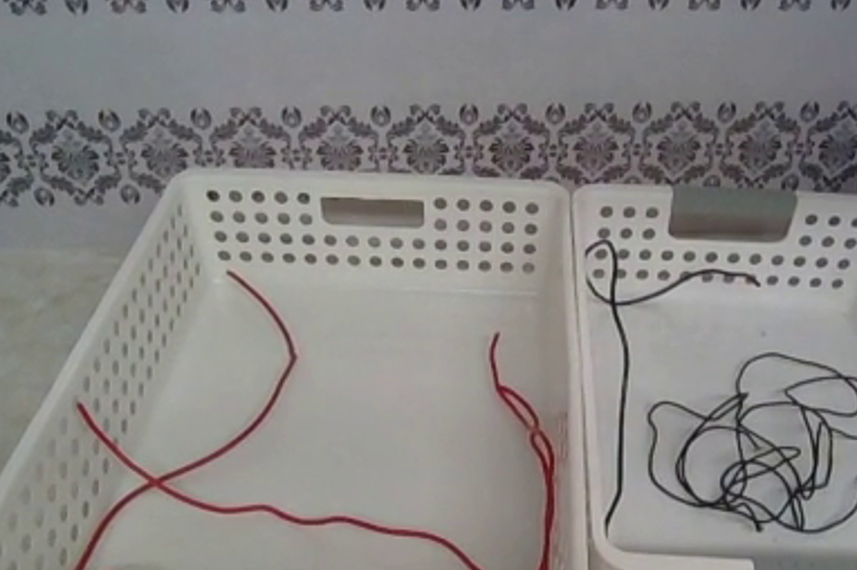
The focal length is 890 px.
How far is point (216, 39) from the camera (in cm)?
55.1
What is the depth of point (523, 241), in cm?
58.4
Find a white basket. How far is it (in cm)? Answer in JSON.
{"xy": [393, 272], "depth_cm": 60.3}
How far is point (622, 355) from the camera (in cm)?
56.5
